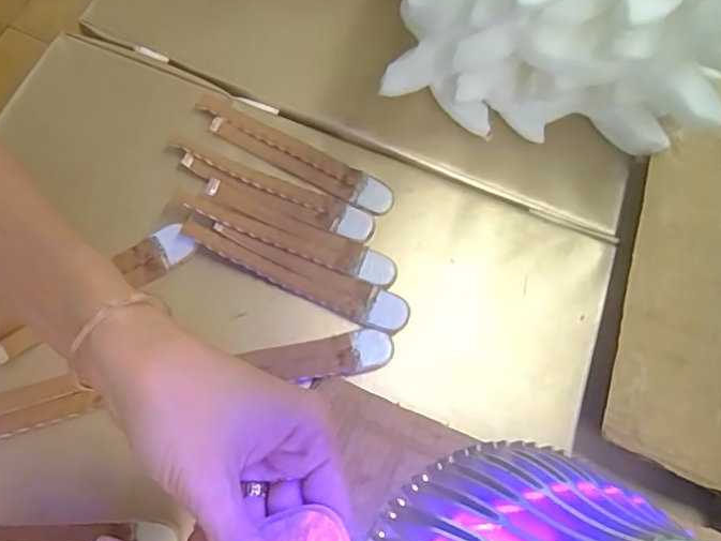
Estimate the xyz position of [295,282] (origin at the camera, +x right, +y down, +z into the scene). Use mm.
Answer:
(-45, 8, 403)

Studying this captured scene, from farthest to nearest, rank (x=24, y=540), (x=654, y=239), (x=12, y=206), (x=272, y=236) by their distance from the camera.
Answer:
(x=654, y=239) > (x=272, y=236) > (x=24, y=540) > (x=12, y=206)

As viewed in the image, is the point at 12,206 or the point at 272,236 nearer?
the point at 12,206

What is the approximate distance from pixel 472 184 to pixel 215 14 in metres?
0.24

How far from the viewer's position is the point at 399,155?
47.0 cm

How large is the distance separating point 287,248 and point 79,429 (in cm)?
17.0

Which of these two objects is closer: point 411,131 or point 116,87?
point 116,87

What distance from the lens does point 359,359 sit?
0.39 metres

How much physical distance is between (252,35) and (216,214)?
0.17m

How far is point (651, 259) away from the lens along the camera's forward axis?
447 mm

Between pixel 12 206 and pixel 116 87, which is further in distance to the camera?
pixel 116 87

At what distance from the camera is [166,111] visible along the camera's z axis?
433 millimetres

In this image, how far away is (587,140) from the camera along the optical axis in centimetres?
49.6

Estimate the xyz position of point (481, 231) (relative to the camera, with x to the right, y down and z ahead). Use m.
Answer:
(0.083, -0.027, 0.450)

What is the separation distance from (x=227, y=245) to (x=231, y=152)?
76 mm

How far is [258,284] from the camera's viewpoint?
0.40 metres

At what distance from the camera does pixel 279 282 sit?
40.0cm

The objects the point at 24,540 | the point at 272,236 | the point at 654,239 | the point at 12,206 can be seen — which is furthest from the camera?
the point at 654,239

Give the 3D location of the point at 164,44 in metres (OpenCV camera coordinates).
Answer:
(-0.152, -0.173, 0.459)

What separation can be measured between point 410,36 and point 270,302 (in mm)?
242

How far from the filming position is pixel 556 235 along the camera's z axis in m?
0.47

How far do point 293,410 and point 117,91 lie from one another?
1.001 ft

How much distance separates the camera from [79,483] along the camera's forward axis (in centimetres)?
33.2
